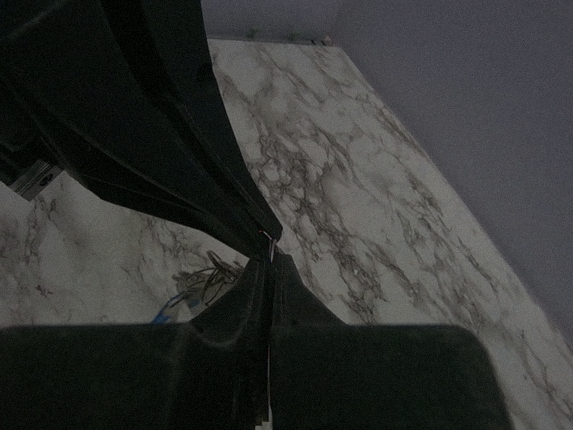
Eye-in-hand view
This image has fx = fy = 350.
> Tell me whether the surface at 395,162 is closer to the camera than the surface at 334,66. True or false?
true
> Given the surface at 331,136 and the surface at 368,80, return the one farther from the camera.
the surface at 368,80
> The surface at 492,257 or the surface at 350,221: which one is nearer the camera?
the surface at 350,221
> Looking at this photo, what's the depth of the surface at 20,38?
roughly 2.4 inches
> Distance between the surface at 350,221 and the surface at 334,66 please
roughly 15.1 inches
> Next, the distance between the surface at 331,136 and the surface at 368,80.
roughly 9.8 inches
